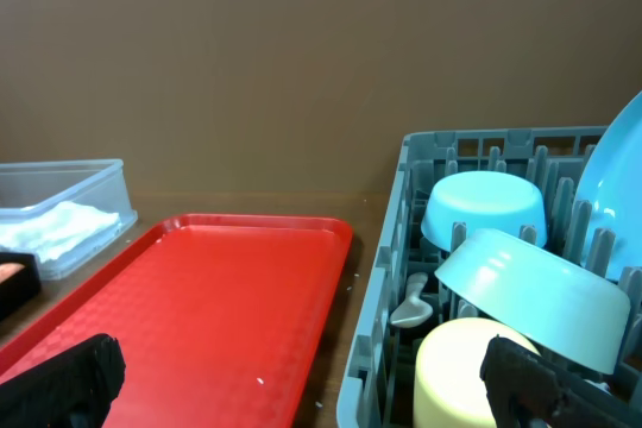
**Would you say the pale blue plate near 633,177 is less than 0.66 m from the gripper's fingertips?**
yep

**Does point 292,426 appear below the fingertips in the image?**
yep

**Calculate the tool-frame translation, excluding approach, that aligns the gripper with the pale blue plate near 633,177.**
right by 0.313 m and down by 0.048 m

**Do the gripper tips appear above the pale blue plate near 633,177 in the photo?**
nope

